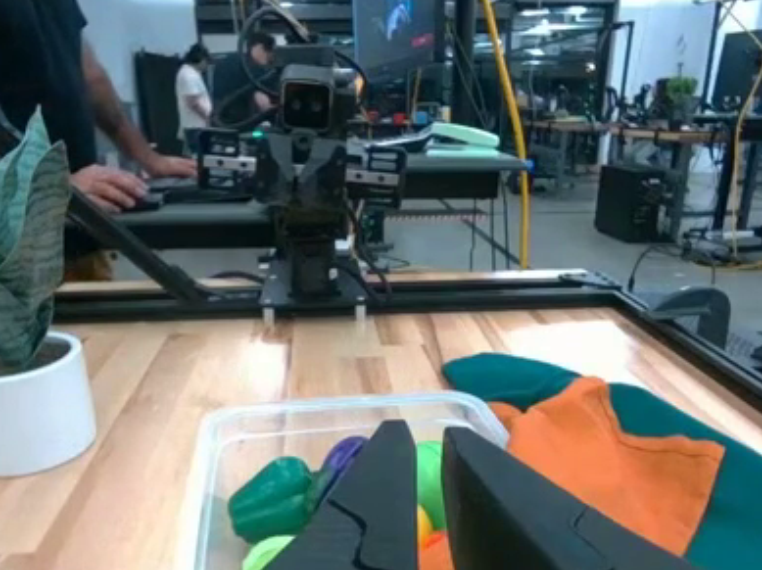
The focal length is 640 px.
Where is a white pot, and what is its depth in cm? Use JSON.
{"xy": [20, 416], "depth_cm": 43.0}
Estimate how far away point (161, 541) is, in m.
0.376
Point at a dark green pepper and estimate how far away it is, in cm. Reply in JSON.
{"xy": [269, 512], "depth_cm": 34.6}
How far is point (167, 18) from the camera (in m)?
4.588
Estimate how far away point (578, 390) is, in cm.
44.9
